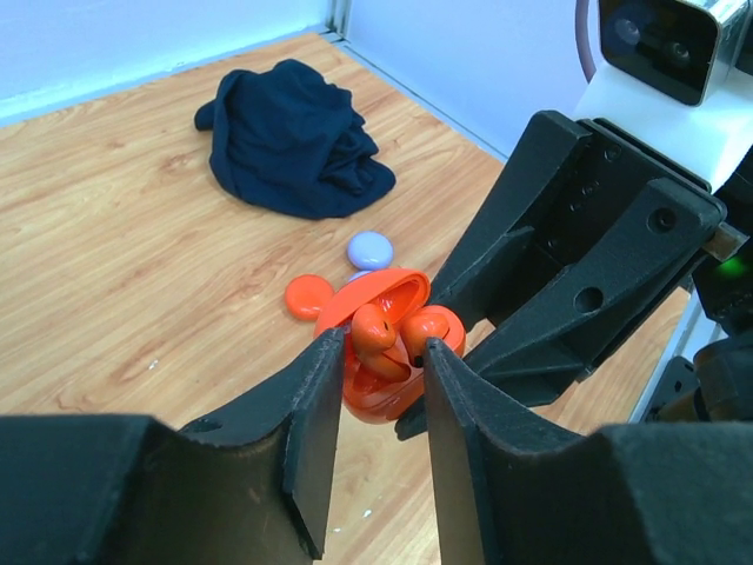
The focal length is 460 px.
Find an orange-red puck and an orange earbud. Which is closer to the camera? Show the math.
Orange-red puck: at (310, 291), depth ≈ 44.4 cm
Orange earbud: at (372, 332), depth ≈ 14.3 cm
Comparison: 14.3 < 44.4
Closer: orange earbud
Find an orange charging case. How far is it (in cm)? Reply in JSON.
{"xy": [378, 400], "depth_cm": 15.1}
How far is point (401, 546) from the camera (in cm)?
35.1
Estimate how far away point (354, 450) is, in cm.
38.5
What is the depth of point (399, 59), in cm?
80.5
